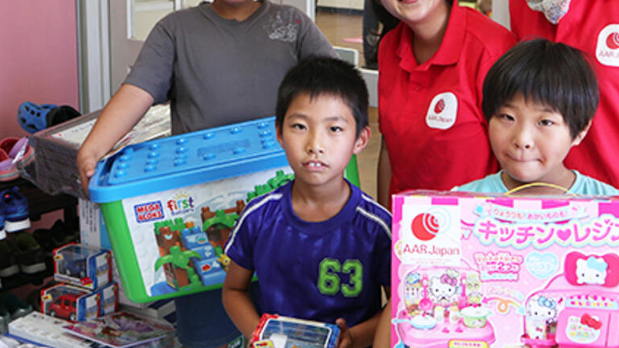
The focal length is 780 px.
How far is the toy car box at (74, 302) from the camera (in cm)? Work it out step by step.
Opposite edges: (39, 297), (101, 309)
Actual span ~ 16.8 cm
Span in the image = sqrt((101 - 39)**2 + (309 - 297)**2) = 63 px
Distance from the camera = focal length * actual span / span in the image = 780 * 16.8 / 63 = 208.0 cm
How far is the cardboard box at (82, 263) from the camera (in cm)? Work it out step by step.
Opposite edges: (53, 259), (112, 271)
Actual span ~ 17.0 cm
Span in the image = sqrt((112 - 53)**2 + (271 - 259)**2) = 60 px
Distance from the camera = focal length * actual span / span in the image = 780 * 17.0 / 60 = 221.0 cm
